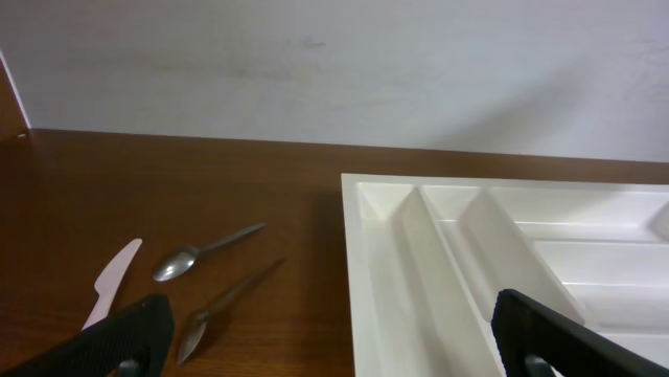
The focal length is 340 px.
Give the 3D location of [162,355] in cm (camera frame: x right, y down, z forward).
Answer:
(-4.7, 4.5, 9.0)

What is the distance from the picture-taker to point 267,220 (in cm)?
41.4

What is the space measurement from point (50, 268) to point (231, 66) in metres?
0.373

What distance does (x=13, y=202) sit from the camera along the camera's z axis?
415 mm

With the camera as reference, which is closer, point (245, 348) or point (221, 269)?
point (245, 348)

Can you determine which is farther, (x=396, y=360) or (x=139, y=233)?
(x=139, y=233)

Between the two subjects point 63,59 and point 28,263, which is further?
point 63,59

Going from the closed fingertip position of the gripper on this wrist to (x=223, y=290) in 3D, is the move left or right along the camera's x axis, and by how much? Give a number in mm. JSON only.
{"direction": "left", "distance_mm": 104}

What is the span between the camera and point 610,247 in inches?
14.37

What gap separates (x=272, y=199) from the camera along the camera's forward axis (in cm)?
45.4

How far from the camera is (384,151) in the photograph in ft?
1.991

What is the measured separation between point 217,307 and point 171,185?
0.773ft

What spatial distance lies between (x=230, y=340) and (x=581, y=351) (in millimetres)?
263

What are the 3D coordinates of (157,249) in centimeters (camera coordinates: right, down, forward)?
(-18.9, 6.4, 35.8)

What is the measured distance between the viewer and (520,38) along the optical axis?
0.528 m

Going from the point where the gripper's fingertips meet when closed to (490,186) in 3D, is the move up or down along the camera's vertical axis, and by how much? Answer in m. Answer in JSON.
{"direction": "up", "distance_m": 0.037}

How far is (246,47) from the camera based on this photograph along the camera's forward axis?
0.537 metres

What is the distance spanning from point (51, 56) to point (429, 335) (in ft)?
2.267

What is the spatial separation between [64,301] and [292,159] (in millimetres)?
345

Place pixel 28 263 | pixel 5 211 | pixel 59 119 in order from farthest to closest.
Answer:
1. pixel 59 119
2. pixel 5 211
3. pixel 28 263

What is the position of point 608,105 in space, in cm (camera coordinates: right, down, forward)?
(47.1, -14.5, 57.9)

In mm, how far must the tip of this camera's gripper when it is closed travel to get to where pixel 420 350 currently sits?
222

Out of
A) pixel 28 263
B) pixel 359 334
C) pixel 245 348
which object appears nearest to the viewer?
pixel 359 334

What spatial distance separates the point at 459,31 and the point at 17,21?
0.687 meters

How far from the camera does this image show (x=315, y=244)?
380mm

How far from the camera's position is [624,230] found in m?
0.434

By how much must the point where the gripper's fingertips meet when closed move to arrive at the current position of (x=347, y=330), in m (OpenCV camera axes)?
(0.011, 0.086, 0.193)
